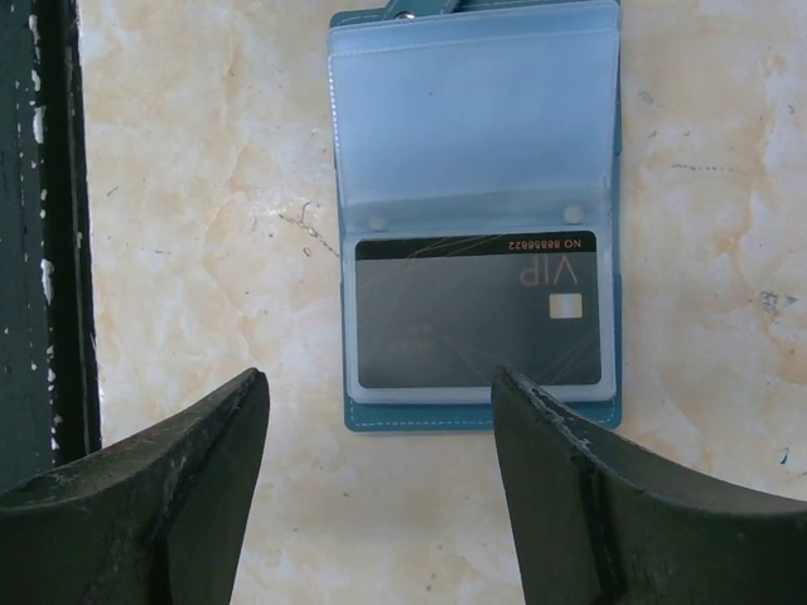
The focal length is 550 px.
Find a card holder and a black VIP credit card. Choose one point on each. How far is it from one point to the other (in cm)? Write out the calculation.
Card holder: pixel (477, 88), depth ≈ 18.1 cm
Black VIP credit card: pixel (477, 303), depth ≈ 19.4 cm
Difference in the image plane ≈ 7.1 cm
Depth difference = 19.4 − 18.1 = 1.3 cm
Total distance = √(difference in the image plane² + depth difference²) = √(7.1² + 1.3²) = 7.2 cm
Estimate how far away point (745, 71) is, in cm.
19.1
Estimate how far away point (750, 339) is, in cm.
19.8
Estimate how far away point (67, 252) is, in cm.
22.7
